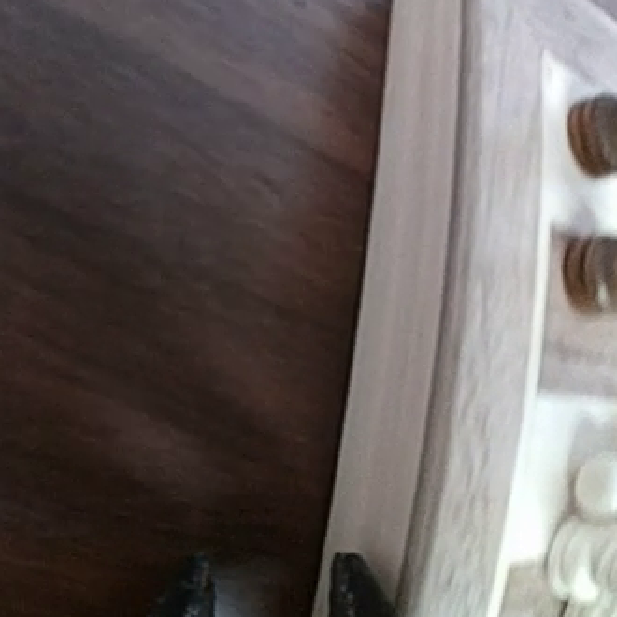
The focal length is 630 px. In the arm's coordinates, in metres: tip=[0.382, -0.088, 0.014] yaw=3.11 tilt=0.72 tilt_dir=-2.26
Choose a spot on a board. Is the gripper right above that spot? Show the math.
Board: pixel (485, 386)
Where the gripper would land: (253, 568)
Gap right in the picture ≈ 0.026 m
Gap up in the picture ≈ 0.033 m
Picture right, in the arm's axes = (cos(yaw), sin(yaw)) = (cos(3.11), sin(3.11)) = (-1.000, 0.032)
Picture up, in the arm's axes = (-sin(yaw), cos(yaw)) = (-0.032, -1.000)
Move = gap right × picture right + gap up × picture up = 0.026 × (-1.000, 0.032) + 0.033 × (-0.032, -1.000) = (-0.027, -0.032) m
New position = tip + move = (0.382, -0.088) + (-0.027, -0.032) = (0.355, -0.120) m
Length of the move = √((-0.027)² + (-0.032)²) = 0.042 m
Lined up (within 0.02 m)? 0.042 ≥ 0.02, so no
